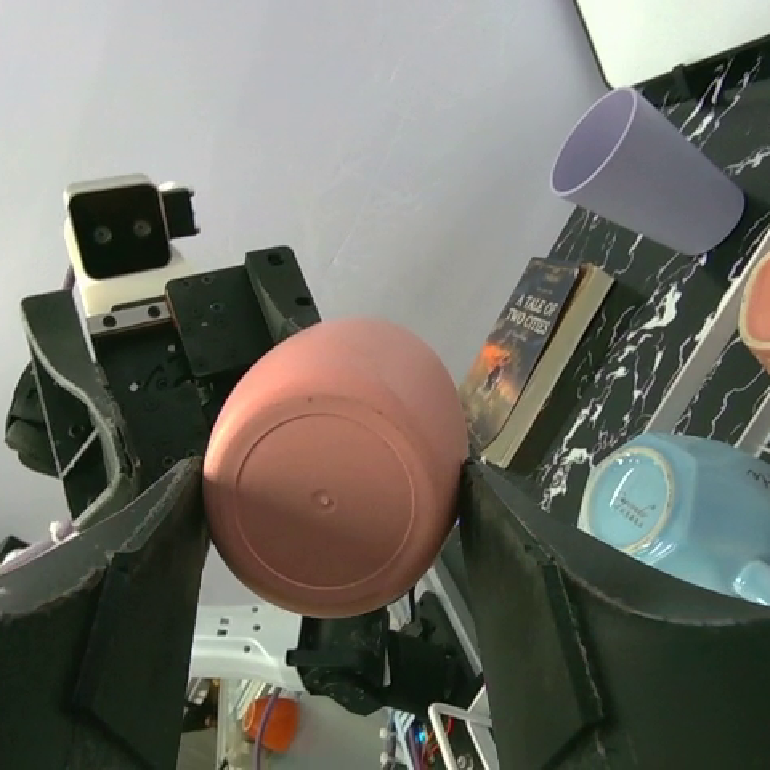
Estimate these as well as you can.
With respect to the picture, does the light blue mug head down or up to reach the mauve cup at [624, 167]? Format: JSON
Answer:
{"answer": "up"}
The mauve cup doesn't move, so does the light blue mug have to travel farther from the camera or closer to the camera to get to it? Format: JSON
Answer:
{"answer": "farther"}
